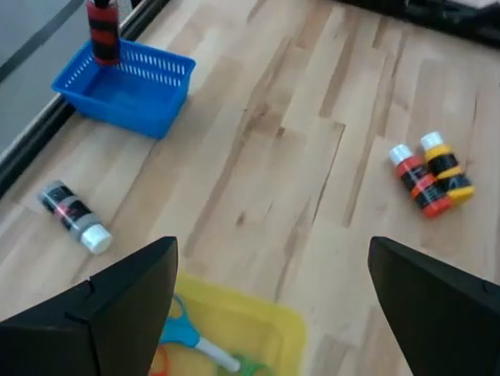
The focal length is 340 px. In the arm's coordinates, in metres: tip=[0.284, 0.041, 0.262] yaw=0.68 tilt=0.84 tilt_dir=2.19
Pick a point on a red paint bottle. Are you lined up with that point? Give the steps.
Red paint bottle: pixel (429, 197)
Going straight down, the gripper lands at: (240, 333)
Gap right in the image: about 0.230 m
Gap up in the image: about 0.151 m
Image right, in the arm's axes = (cos(yaw), sin(yaw)) = (cos(0.68), sin(0.68)) = (0.778, 0.629)
Image up, in the arm's axes = (-sin(yaw), cos(yaw)) = (-0.629, 0.778)
Move = gap right * image right + gap up * image up = 0.230 * (0.778, 0.629) + 0.151 * (-0.629, 0.778) = (0.084, 0.262) m
Target = tip + move = (0.284, 0.041) + (0.084, 0.262) = (0.368, 0.303) m
Length of the move = sqrt(0.084^2 + 0.262^2) = 0.275 m
Lined up (within 0.02 m)? 0.275 >= 0.02, so no
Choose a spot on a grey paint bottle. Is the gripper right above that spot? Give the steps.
Grey paint bottle: pixel (58, 198)
Going straight down, the gripper lands at: (240, 333)
Gap right in the image: about -0.206 m
Gap up in the image: about 0.136 m
Image right, in the arm's axes = (cos(yaw), sin(yaw)) = (cos(0.68), sin(0.68)) = (0.778, 0.629)
Image up, in the arm's axes = (-sin(yaw), cos(yaw)) = (-0.629, 0.778)
Move = gap right * image right + gap up * image up = -0.206 * (0.778, 0.629) + 0.136 * (-0.629, 0.778) = (-0.246, -0.024) m
Target = tip + move = (0.284, 0.041) + (-0.246, -0.024) = (0.038, 0.017) m
Length of the move = sqrt((-0.246)^2 + (-0.024)^2) = 0.247 m
Lined up (within 0.02 m)? 0.247 >= 0.02, so no
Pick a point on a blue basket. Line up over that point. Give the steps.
Blue basket: pixel (130, 94)
Going straight down, the gripper lands at: (240, 333)
Gap right in the image: about -0.161 m
Gap up in the image: about 0.319 m
Image right, in the arm's axes = (cos(yaw), sin(yaw)) = (cos(0.68), sin(0.68)) = (0.778, 0.629)
Image up, in the arm's axes = (-sin(yaw), cos(yaw)) = (-0.629, 0.778)
Move = gap right * image right + gap up * image up = -0.161 * (0.778, 0.629) + 0.319 * (-0.629, 0.778) = (-0.326, 0.147) m
Target = tip + move = (0.284, 0.041) + (-0.326, 0.147) = (-0.042, 0.188) m
Length of the move = sqrt((-0.326)^2 + 0.147^2) = 0.358 m
Lined up before moving (within 0.02 m)? 0.358 >= 0.02, so no
